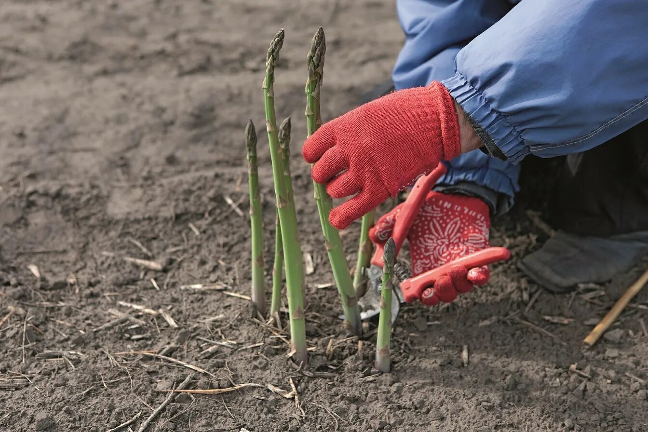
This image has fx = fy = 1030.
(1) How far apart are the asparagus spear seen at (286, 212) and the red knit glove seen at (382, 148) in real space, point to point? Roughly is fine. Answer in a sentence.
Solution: A straight line from the asparagus spear seen at (286, 212) to the red knit glove seen at (382, 148) would be 9 cm long.
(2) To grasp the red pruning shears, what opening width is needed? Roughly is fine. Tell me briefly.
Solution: In reality, the red pruning shears is 6 cm wide.
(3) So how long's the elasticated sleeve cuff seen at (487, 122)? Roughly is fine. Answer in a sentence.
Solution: Along its longest axis, the elasticated sleeve cuff seen at (487, 122) measures 9 cm.
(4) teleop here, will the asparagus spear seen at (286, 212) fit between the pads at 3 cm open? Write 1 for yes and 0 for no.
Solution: 1
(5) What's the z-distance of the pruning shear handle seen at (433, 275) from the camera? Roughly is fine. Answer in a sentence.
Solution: The pruning shear handle seen at (433, 275) has a depth from the camera of 89 cm.
